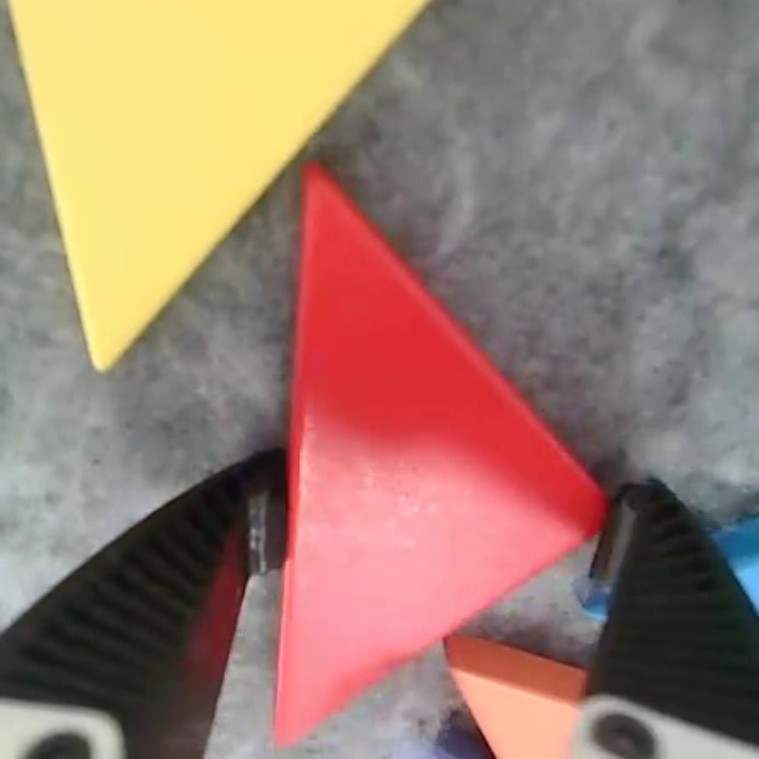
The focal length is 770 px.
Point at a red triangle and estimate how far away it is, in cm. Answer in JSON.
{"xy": [399, 472], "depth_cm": 10.7}
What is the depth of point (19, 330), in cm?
10.4
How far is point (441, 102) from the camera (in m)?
0.088
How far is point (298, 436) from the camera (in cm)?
10.5
